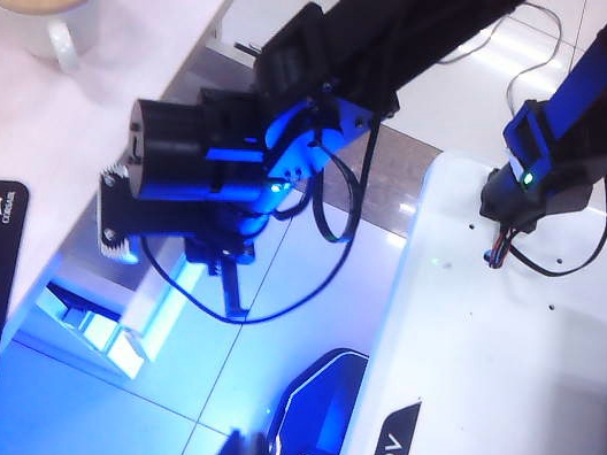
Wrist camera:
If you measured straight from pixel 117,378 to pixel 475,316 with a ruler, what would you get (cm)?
85.2 centimetres
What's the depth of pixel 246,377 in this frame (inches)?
45.1 inches
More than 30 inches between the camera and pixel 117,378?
yes
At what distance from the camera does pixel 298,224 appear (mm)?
1304 millimetres
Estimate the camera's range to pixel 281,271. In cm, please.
125.0 centimetres
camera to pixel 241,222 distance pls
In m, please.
0.392 metres
